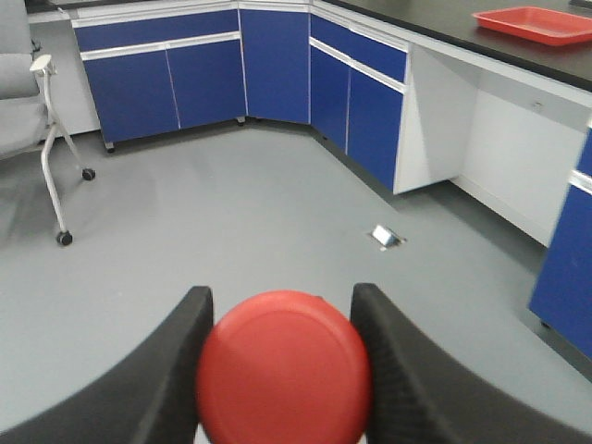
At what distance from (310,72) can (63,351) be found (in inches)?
65.67

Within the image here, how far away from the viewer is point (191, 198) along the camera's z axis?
203.2 centimetres

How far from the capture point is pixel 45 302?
153.1cm

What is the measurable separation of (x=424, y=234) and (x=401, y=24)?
2.525 feet

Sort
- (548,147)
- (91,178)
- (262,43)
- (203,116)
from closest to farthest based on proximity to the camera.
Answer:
(548,147), (91,178), (262,43), (203,116)

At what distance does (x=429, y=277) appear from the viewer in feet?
5.148

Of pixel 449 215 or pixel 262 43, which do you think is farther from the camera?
pixel 262 43

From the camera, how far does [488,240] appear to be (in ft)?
5.657

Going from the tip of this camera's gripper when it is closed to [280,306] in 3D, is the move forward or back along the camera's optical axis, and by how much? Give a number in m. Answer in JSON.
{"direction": "back", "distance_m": 0.017}

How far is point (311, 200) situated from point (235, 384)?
189.5 centimetres

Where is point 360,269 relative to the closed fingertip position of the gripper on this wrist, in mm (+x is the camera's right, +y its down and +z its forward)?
(262, 208, 1490)

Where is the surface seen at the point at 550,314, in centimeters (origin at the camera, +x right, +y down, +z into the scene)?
(73.6, 31.4, 128.2)

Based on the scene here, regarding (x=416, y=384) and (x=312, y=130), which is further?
(x=312, y=130)

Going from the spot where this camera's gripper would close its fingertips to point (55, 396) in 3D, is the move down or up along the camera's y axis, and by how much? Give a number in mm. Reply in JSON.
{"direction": "down", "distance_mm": 492}

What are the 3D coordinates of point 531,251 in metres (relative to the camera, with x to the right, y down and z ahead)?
(0.890, 0.178, 1.671)

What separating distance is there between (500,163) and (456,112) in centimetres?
25.8

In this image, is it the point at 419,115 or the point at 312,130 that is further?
the point at 312,130

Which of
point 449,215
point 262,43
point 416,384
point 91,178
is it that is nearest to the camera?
point 416,384

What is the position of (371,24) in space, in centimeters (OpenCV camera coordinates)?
(32.1, -66.7, 172.4)

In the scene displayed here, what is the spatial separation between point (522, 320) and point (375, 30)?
112.8 centimetres

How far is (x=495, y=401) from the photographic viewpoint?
0.069 m

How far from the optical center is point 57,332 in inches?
55.87

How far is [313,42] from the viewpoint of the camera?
2228mm

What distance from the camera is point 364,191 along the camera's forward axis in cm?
203.7

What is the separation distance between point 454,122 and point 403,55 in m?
0.390

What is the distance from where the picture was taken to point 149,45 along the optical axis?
87.39 inches

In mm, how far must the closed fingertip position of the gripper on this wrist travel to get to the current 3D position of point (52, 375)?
1417
